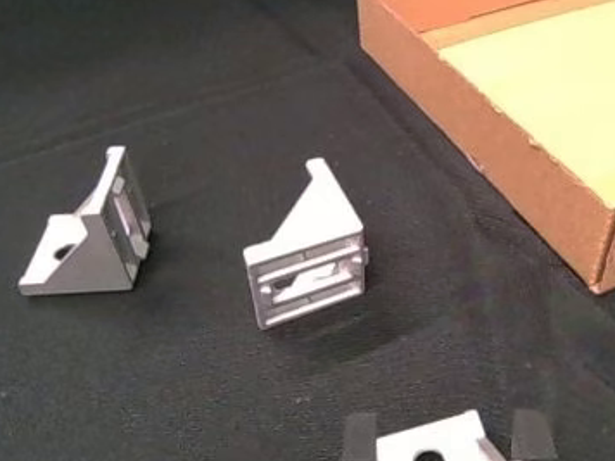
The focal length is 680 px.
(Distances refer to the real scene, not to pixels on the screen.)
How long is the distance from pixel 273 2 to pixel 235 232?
0.193m

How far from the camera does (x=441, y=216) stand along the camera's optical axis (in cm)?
26.9

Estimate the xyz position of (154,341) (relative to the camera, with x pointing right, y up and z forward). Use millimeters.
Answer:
(-51, -37, 241)

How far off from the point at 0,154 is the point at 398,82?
18.7 cm

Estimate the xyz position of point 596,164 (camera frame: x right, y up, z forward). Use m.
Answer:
(0.126, 0.028, 0.283)

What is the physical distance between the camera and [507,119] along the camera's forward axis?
0.249 m

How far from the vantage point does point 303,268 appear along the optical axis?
226mm

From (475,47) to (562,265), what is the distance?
15.7 cm

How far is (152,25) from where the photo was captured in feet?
1.309

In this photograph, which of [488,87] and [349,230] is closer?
[349,230]

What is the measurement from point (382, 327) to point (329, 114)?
0.126m

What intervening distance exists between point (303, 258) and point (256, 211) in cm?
6.5

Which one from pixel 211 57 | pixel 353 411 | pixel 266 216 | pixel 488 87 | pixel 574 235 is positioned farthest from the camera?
pixel 211 57

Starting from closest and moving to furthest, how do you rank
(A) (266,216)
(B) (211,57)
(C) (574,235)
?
(C) (574,235), (A) (266,216), (B) (211,57)

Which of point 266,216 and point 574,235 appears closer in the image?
point 574,235

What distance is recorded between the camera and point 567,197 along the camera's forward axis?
9.03 inches

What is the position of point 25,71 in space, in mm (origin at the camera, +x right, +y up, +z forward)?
(-147, 84, 373)

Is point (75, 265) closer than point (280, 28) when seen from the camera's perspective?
Yes

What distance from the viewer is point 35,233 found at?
28.4cm

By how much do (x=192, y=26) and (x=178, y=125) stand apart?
0.310 ft

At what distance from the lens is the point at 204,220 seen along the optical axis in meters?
0.280

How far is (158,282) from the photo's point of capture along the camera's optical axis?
0.260m

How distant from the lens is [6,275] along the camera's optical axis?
0.270m
